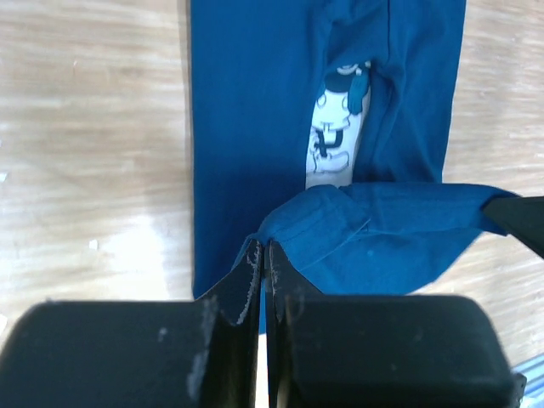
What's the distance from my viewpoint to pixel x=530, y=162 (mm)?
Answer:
369mm
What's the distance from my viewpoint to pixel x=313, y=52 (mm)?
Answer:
220mm
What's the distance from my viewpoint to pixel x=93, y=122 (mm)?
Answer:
188mm
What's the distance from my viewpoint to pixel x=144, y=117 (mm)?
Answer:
198mm
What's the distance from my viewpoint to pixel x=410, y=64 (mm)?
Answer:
255mm
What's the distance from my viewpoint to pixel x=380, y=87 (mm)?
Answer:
253mm
